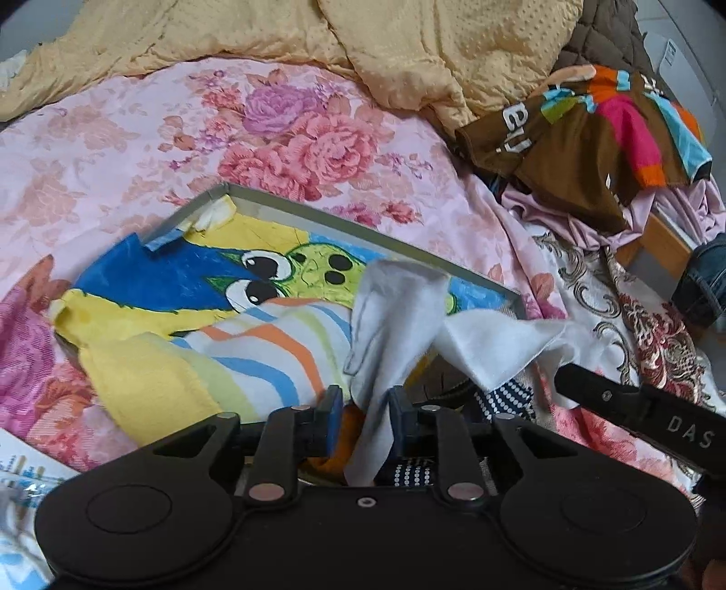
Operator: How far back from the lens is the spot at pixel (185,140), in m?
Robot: It's about 0.364 meters away.
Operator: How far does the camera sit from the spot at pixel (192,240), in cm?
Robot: It's about 29.5 centimeters away.
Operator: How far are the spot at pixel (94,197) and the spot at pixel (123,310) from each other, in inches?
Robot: My estimate is 6.5 inches.
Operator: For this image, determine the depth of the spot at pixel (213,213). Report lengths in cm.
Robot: The depth is 32.0 centimeters.
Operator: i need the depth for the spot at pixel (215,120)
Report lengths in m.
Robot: Approximately 0.396 meters.
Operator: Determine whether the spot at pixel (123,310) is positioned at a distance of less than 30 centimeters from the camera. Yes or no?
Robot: yes
